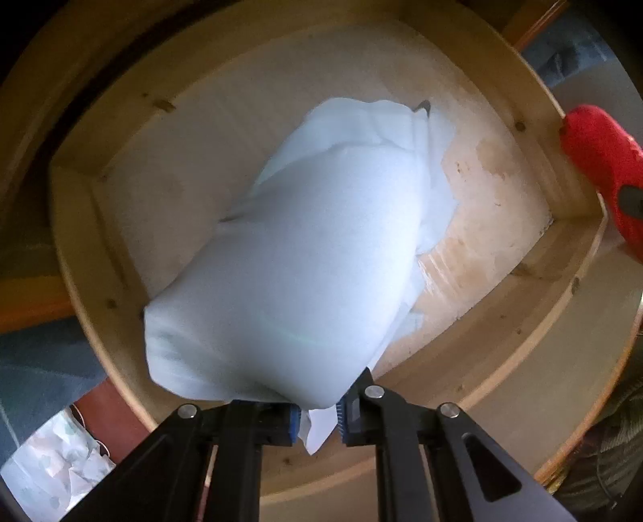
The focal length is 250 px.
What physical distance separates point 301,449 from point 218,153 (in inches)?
8.00

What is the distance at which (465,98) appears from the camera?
0.406 ft

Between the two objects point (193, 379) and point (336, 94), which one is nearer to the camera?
point (193, 379)

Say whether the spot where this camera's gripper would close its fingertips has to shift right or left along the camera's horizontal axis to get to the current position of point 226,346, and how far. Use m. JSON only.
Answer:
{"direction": "left", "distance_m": 0.029}

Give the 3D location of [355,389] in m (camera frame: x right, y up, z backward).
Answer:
(0.013, -0.041, -0.082)

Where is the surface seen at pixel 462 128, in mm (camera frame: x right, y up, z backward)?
(99, 101, -126)

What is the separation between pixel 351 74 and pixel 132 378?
0.817 feet

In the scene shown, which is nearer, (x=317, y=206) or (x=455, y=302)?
(x=317, y=206)

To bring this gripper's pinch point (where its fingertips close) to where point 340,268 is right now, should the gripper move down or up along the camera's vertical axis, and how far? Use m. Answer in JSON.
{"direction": "up", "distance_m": 0.037}

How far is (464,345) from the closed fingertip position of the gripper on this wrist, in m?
0.09

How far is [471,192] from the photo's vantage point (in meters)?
0.13

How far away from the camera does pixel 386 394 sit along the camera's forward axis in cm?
7.5

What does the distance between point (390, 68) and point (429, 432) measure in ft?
0.67

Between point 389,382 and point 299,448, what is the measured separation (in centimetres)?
7.9

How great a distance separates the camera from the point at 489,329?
129mm

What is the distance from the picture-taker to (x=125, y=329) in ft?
0.44

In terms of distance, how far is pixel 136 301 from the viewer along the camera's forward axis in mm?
134

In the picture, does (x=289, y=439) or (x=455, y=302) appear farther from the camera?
(x=455, y=302)

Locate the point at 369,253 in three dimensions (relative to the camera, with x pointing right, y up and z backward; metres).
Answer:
(0.015, 0.007, -0.072)

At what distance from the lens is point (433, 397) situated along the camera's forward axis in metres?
0.12

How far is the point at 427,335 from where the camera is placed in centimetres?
13.7

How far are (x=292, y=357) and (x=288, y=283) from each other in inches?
0.88

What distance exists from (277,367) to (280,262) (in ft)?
0.11

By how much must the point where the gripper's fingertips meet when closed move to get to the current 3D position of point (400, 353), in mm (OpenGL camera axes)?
(50, -12, -7)

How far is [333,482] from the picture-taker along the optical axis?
10.7cm
